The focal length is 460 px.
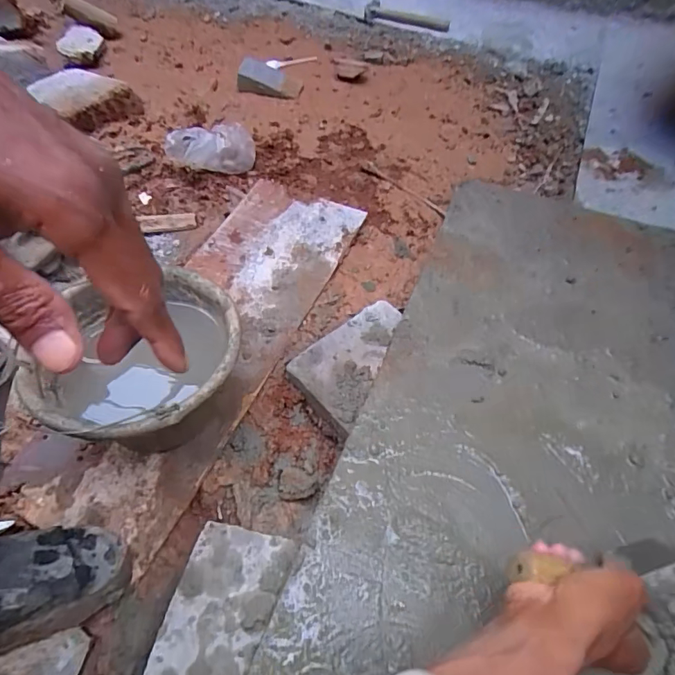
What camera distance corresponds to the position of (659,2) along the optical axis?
1.435 m

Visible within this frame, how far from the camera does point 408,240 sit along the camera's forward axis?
3.072 ft

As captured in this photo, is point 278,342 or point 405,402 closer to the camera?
point 405,402

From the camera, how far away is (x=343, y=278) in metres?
0.871

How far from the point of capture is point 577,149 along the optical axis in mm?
1122

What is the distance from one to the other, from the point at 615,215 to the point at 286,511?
0.850 metres

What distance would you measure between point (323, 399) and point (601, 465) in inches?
14.86

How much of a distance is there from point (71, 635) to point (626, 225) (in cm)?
109.6

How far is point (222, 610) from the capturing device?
497 mm

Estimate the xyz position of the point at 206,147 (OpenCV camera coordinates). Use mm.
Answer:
(-290, -417, 1003)

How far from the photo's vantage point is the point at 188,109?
4.084 feet

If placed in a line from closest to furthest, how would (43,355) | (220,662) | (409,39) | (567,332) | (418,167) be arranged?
(43,355) < (220,662) < (567,332) < (418,167) < (409,39)

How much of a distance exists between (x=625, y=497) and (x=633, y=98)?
113.0 centimetres

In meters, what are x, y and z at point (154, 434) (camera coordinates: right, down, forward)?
(-0.269, 0.143, 0.669)

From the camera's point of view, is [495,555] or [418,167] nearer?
[495,555]

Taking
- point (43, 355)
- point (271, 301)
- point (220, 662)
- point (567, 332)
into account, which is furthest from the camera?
point (271, 301)

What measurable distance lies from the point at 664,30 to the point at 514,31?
17.28 inches

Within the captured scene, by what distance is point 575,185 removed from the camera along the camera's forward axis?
1.024 meters

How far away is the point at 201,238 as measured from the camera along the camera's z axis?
938 millimetres

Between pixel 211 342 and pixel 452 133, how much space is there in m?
0.858

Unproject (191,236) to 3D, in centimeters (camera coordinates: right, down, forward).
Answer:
(-30.4, -20.9, 94.7)

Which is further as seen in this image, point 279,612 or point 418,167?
point 418,167

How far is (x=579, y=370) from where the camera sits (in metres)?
0.689
